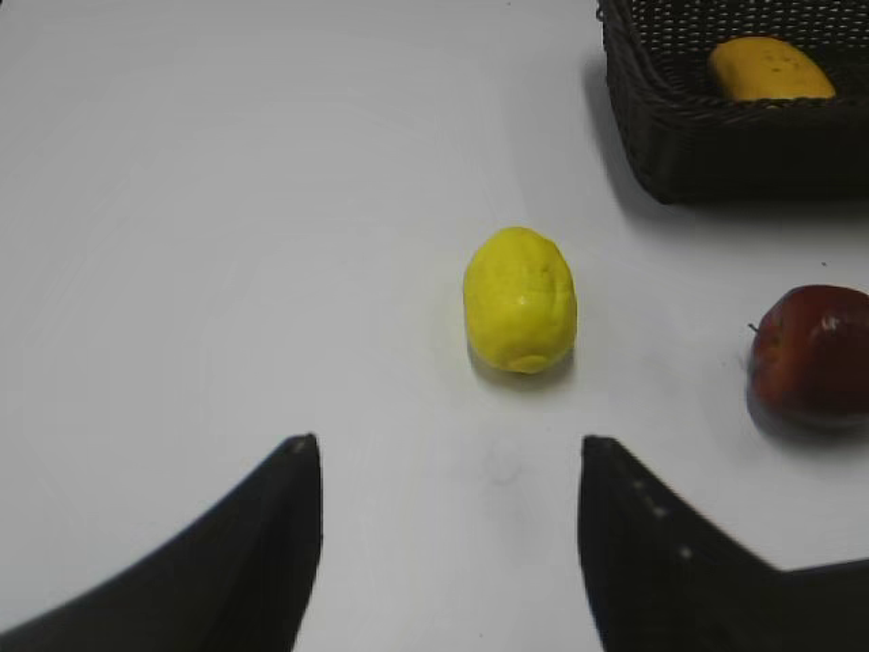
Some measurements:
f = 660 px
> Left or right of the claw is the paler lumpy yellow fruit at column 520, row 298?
right
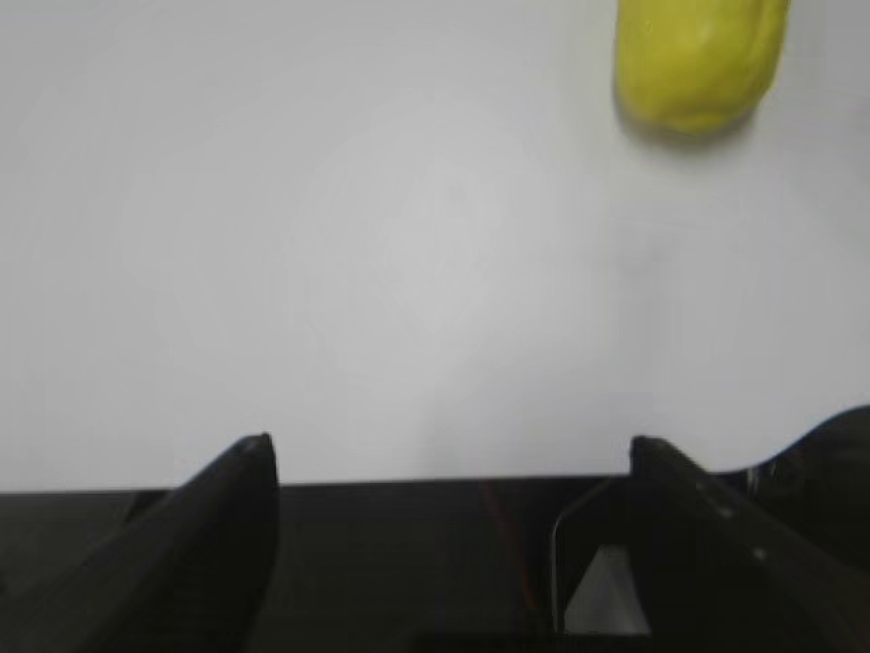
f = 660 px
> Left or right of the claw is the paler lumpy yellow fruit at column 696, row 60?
right
